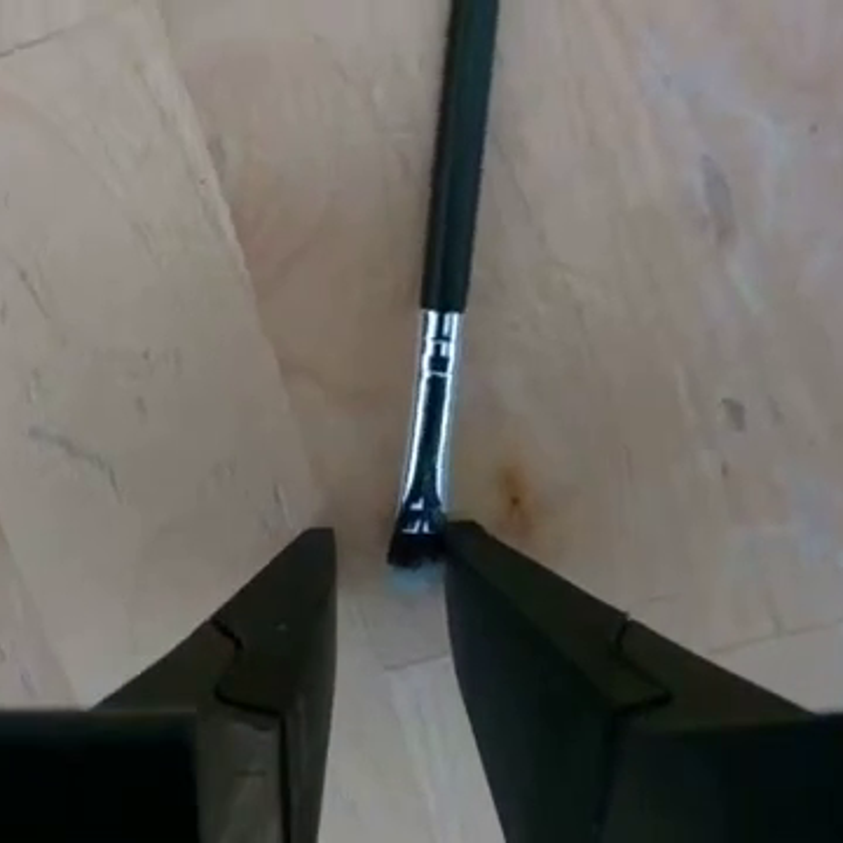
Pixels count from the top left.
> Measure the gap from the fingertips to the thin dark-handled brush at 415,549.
The gap is 0.5 centimetres.
